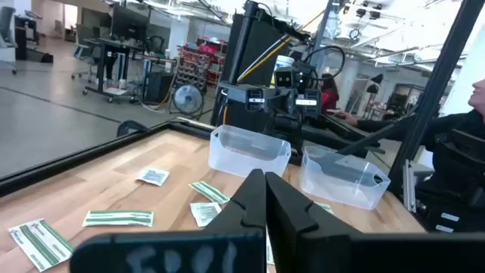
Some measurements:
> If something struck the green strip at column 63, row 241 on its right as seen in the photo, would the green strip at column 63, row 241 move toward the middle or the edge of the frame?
the edge
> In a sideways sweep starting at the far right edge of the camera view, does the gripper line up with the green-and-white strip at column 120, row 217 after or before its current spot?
after
